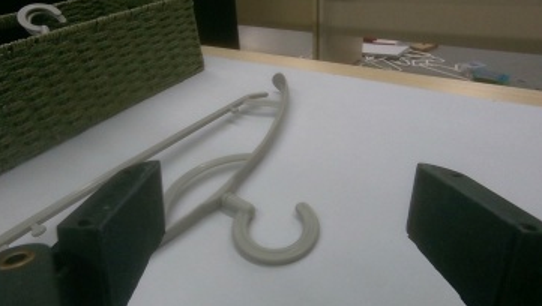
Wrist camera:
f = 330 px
[request] Which is closer to where the photo was taken from, the basket at (51,72) or the hook at (239,215)? Tell me briefly.
[reply] The hook is closest.
[request] Tell me the distance from the viewpoint to the point at (422,224). Round it. Tell me briefly.
[reply] Close to 9 centimetres.
[request] How far into the scene is the point at (290,12), counting from the camera? Round it. Tell me briefly.
[reply] It's roughly 182 centimetres from the lens.
[request] From where this photo was taken, how far away is the point at (189,204)? Round it. Tell me briefly.
[reply] Roughly 28 centimetres.
[request] So how far away from us is the point at (267,243) in this picture? Round it. Tell me briefly.
[reply] Looks like 24 centimetres.
